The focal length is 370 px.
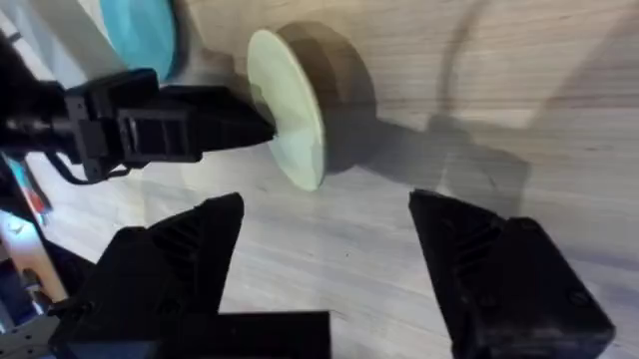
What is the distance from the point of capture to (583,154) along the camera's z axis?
18.6cm

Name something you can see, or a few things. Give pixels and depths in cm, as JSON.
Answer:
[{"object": "cream plate", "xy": [288, 105], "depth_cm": 25.1}]

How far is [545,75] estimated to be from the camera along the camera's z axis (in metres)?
0.183

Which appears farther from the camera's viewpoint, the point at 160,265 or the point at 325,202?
the point at 325,202

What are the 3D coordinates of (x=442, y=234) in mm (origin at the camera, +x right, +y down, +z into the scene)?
(49, 25, 149)

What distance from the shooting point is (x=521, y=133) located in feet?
0.653

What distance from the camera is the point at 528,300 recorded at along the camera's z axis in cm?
10.7

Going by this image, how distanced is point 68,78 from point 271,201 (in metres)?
0.182

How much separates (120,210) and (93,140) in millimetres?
369

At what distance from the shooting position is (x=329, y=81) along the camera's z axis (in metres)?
0.256

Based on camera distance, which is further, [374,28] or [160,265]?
[374,28]

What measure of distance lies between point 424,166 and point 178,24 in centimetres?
24.8

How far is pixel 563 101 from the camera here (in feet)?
0.598

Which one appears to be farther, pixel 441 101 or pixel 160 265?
pixel 441 101

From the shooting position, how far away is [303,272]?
0.361 metres

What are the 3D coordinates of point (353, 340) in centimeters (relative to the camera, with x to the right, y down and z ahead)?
(2.9, 16.3, 35.8)

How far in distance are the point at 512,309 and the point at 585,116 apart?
0.412 feet

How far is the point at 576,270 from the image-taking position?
0.211m
